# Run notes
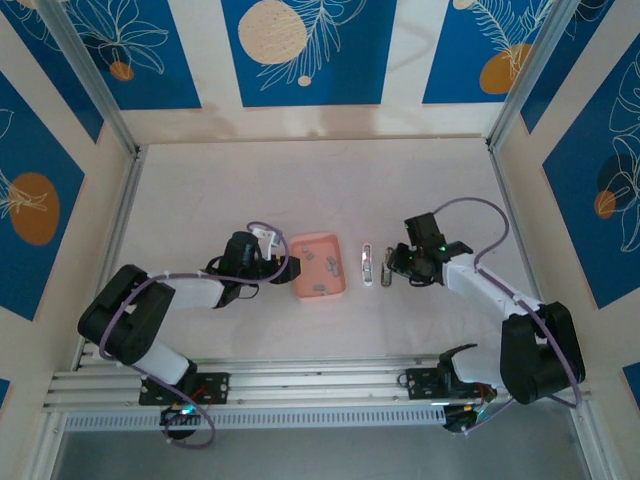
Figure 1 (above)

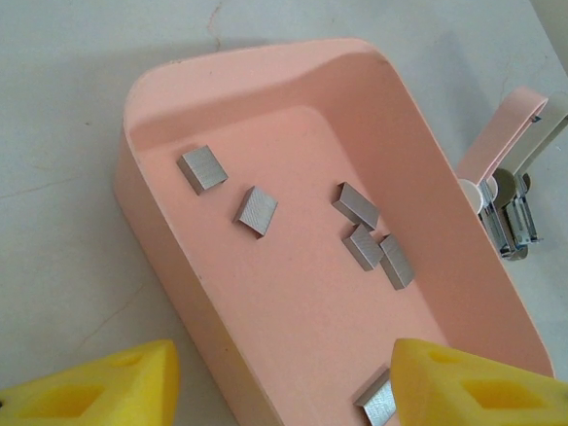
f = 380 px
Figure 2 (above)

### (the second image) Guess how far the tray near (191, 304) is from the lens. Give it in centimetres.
10.6

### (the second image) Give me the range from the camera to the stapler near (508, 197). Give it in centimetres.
25.9

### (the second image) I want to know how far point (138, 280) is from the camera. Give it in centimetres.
12.5

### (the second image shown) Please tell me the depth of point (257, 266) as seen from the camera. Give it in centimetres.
15.0

